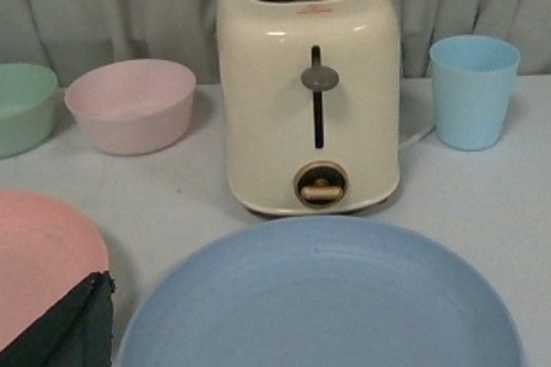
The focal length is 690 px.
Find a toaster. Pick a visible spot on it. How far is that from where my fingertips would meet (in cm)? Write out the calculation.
Where the fingertips would meet: pixel (362, 276), depth ≈ 10.0 cm
Toaster: pixel (310, 66), depth ≈ 45.7 cm
Ahead = object depth - fingertip depth = 45.7 - 10.0 = 35.7 cm
Right of the fingertips ≈ -0.7 cm
Down from the fingertips ≈ -6.0 cm
Total distance = √(ahead² + right² + down²) = √(35.7² + (-0.7)² + (-6.0)²) = 36.2 cm
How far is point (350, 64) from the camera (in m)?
0.464
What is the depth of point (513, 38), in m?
0.693
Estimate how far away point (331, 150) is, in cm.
48.8
